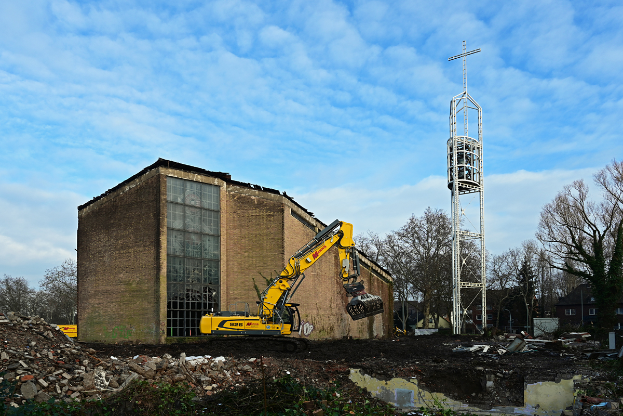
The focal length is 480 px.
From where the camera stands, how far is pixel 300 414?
7547 millimetres

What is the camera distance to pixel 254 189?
26.4 meters

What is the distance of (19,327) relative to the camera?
504 inches

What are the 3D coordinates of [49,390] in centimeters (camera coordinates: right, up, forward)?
(-502, -349, 910)

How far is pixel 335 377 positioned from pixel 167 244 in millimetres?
13752

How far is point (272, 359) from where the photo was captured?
46.6 feet

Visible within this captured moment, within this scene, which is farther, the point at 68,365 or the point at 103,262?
the point at 103,262

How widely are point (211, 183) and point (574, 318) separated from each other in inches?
2461

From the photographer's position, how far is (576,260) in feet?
115

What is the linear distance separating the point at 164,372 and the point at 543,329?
40853 millimetres

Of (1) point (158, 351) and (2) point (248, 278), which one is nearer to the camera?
(1) point (158, 351)

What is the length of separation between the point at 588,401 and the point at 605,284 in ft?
96.8

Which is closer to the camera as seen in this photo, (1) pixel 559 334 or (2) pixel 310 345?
(2) pixel 310 345

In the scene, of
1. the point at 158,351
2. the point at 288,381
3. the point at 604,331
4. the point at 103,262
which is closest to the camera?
the point at 288,381

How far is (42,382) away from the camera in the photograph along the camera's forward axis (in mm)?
9117

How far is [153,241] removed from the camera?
76.3 feet

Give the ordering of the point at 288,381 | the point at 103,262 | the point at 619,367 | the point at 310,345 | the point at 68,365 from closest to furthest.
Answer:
1. the point at 288,381
2. the point at 68,365
3. the point at 619,367
4. the point at 310,345
5. the point at 103,262

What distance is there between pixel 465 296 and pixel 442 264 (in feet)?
22.7

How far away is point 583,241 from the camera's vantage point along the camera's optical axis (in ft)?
119

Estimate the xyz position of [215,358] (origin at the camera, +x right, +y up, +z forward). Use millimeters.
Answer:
(-2680, -4168, 13234)

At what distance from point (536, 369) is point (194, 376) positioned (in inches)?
376

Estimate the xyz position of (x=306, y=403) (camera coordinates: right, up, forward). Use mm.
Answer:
(-82, -3222, 7859)

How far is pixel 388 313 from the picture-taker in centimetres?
4569
